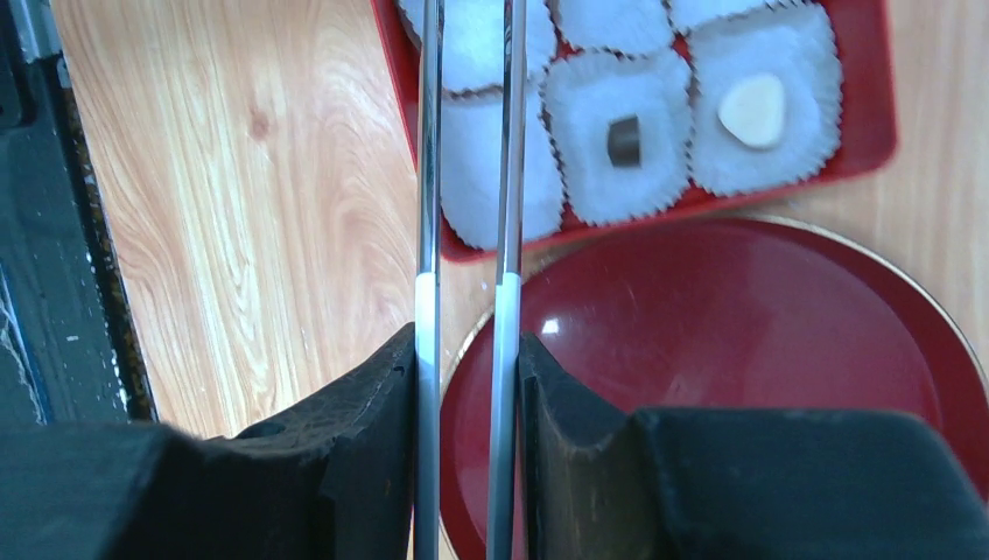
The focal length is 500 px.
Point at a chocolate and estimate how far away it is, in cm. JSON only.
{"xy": [623, 128], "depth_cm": 25.5}
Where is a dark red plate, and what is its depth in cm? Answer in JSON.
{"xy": [733, 312], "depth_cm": 27.9}
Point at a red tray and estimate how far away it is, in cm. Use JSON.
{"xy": [867, 148], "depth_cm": 21.8}
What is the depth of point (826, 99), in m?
0.239
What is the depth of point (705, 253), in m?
0.274
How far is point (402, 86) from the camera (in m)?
0.229
